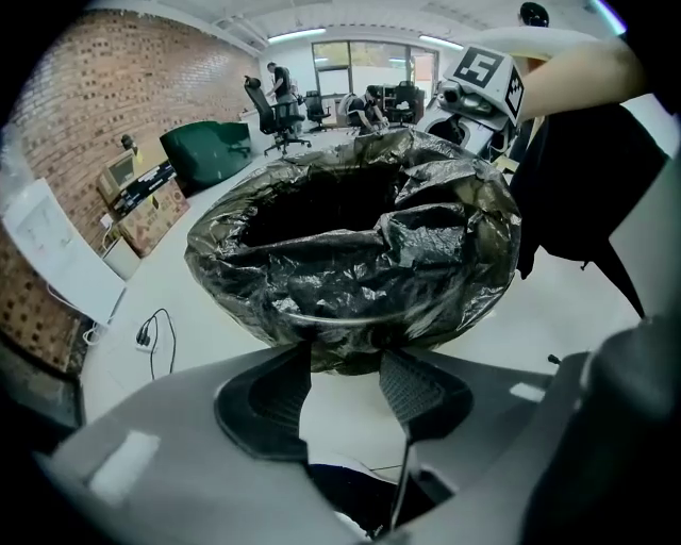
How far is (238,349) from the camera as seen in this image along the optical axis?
0.344 metres

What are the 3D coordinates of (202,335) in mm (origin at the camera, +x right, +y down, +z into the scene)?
(-414, 202, 365)

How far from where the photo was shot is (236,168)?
144.2cm

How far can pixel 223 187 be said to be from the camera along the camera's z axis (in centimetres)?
119.8

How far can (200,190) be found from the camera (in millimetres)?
1339

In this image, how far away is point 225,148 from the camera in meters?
1.189

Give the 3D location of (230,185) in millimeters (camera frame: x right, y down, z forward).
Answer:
(-1032, -753, 1206)

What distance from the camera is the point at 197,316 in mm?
405

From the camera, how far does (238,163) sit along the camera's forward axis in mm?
1449

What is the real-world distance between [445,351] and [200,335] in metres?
0.659

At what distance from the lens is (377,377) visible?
291 millimetres

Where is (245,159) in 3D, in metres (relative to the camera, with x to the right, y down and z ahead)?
(-1.187, -1.323, 1.560)

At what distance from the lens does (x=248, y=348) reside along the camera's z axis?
0.346 m
